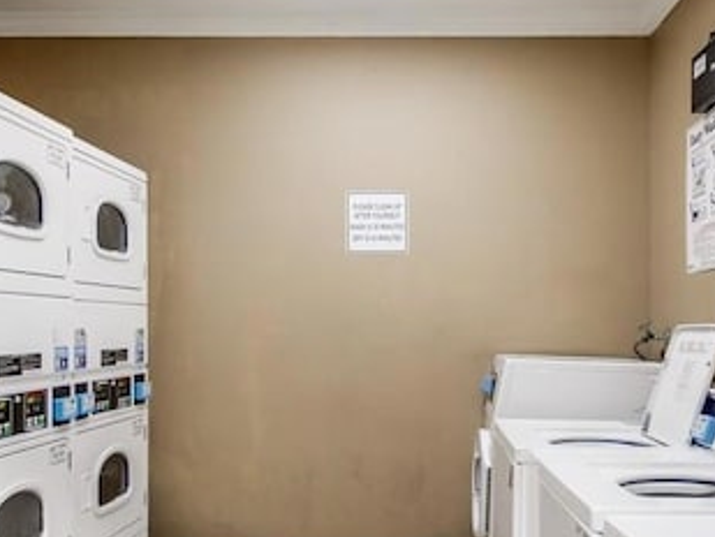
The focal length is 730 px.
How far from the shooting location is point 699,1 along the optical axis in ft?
9.45

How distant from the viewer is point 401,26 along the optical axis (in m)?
3.56

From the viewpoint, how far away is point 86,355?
2.78 metres

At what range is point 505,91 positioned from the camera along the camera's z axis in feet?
11.7

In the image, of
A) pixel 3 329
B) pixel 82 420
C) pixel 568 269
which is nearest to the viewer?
pixel 3 329

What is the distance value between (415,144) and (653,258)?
1270 millimetres

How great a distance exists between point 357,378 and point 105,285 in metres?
1.25

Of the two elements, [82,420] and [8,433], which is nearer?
[8,433]

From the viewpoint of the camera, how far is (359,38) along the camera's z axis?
11.9 ft

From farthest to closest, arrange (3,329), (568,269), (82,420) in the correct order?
(568,269)
(82,420)
(3,329)

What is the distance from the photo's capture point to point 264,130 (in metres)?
3.64

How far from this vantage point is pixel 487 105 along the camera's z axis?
357 cm

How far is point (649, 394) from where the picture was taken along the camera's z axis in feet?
9.03

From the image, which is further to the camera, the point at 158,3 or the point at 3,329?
the point at 158,3

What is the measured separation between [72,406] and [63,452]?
0.17 metres

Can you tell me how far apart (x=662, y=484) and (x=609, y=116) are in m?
2.34

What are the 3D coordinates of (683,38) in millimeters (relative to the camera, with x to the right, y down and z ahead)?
(1383, -969, 3064)

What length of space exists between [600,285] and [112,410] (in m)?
2.28

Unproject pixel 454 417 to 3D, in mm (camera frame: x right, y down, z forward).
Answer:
(478, 731, 3486)

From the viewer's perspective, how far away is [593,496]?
4.16 feet

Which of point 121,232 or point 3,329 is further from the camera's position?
point 121,232

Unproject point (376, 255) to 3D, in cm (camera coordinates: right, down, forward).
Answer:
(10, -6, 356)

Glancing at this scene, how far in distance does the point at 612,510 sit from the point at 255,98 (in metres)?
2.91
